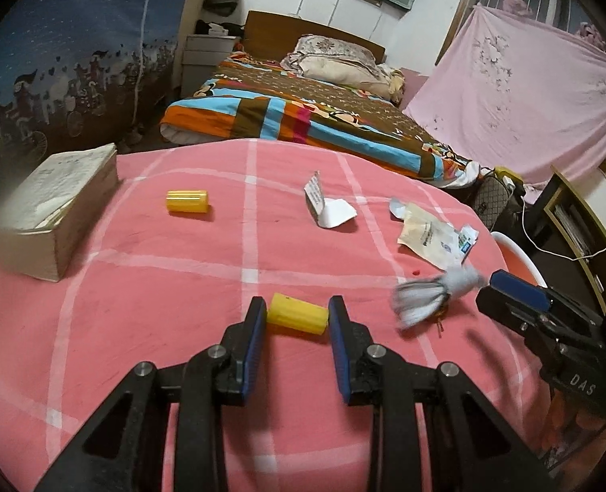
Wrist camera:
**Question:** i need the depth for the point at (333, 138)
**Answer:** 614 mm

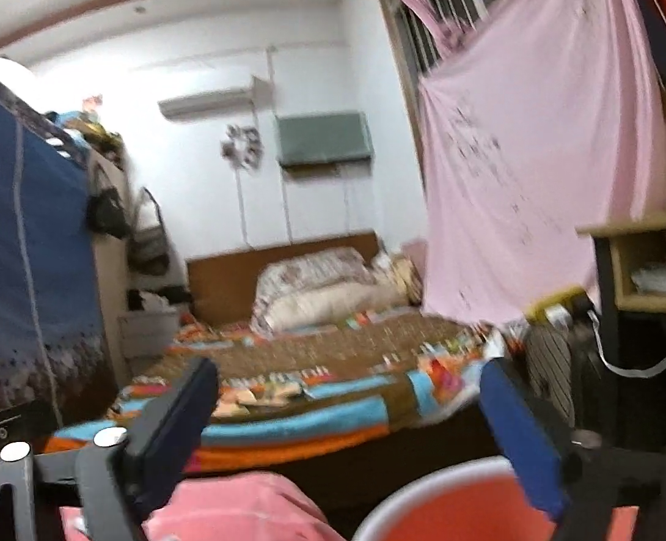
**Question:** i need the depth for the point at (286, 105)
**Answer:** 2789 mm

